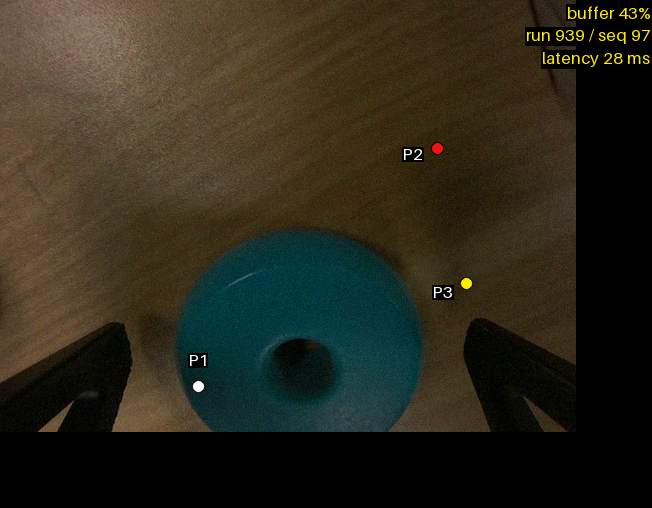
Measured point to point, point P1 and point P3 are 7.7 cm apart.
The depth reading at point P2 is 9.0 cm.
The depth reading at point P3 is 10.0 cm.
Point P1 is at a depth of 8.4 cm.
